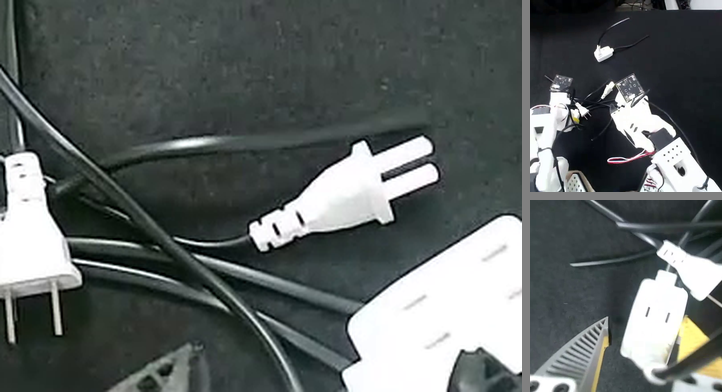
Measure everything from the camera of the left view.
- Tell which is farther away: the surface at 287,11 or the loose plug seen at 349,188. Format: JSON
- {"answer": "surface at 287,11"}
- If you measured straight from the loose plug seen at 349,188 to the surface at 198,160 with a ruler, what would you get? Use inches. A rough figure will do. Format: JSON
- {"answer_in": 2}
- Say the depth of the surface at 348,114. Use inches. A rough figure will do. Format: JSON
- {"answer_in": 10}
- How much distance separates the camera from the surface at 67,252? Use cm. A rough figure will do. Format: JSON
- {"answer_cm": 21}
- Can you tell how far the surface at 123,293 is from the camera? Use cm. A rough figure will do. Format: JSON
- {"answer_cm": 22}
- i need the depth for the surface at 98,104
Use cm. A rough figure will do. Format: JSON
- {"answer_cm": 25}
